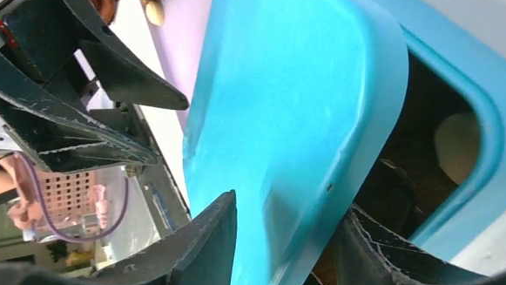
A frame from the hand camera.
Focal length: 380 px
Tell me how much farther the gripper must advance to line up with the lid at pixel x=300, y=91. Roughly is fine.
0.02 m.

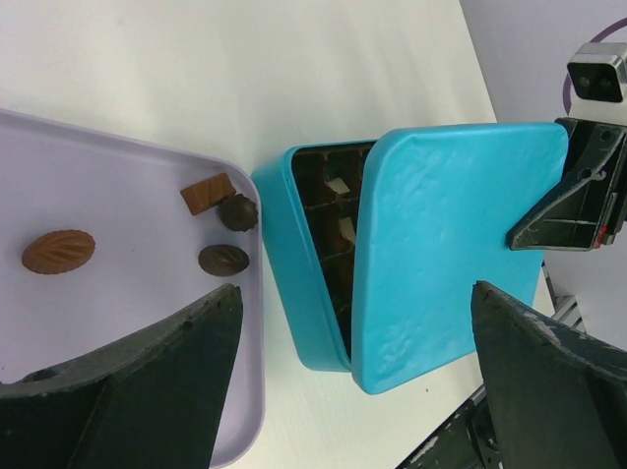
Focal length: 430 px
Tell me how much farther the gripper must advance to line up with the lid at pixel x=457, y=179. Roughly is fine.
0.11 m.

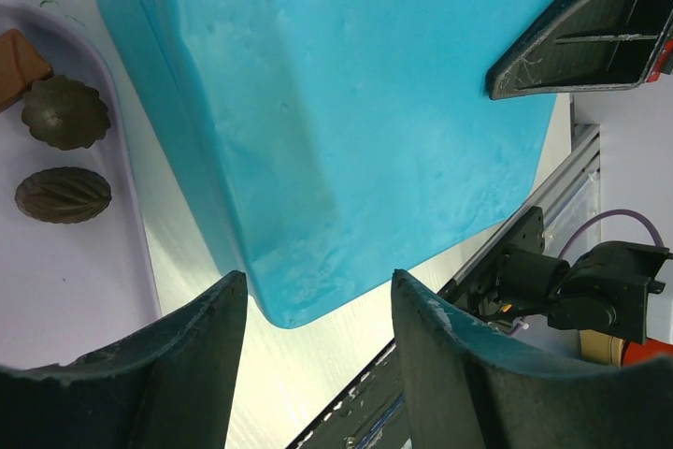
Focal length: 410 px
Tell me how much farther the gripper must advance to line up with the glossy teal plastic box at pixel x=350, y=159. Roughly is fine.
0.04 m.

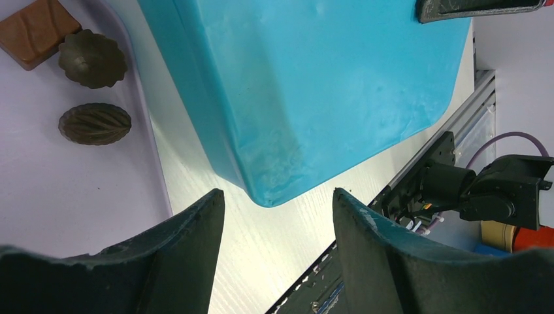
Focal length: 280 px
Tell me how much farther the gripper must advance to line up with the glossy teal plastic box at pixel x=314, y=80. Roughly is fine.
0.04 m.

